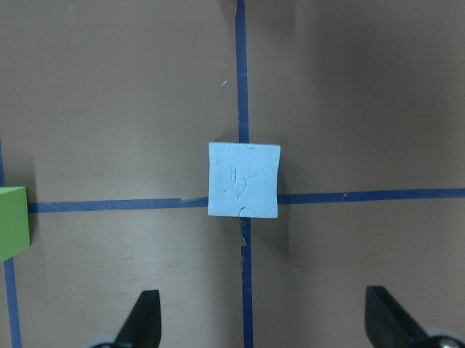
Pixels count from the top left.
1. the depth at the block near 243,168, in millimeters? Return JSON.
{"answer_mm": 274}
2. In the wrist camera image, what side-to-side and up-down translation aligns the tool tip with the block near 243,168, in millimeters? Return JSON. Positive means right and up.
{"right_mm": -6, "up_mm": 50}
